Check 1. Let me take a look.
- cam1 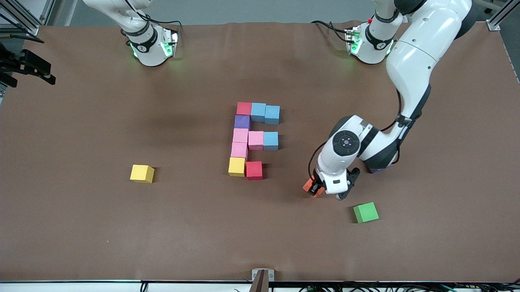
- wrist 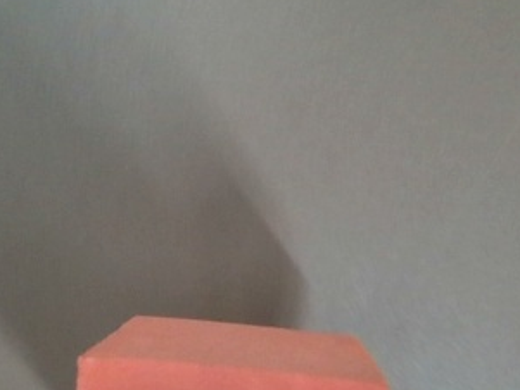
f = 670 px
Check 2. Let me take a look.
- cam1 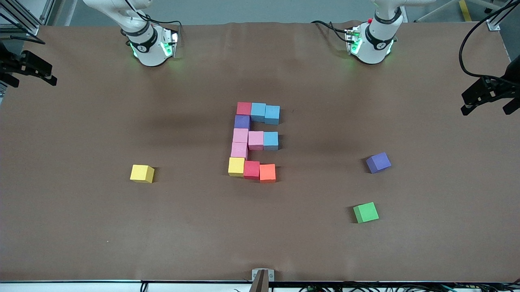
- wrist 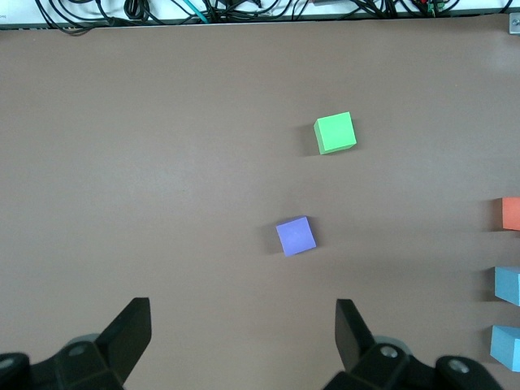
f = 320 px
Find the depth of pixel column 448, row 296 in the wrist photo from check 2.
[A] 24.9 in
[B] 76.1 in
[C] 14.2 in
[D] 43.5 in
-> A
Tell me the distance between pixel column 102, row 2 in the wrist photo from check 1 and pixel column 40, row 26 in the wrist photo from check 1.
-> 0.8 in
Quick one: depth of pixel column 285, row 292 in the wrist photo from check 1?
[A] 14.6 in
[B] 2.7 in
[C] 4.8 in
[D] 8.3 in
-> D
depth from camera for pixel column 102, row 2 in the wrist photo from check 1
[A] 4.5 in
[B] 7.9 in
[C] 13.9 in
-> B
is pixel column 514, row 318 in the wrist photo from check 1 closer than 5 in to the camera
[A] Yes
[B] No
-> B
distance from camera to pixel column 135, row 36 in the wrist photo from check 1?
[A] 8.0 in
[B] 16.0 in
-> A
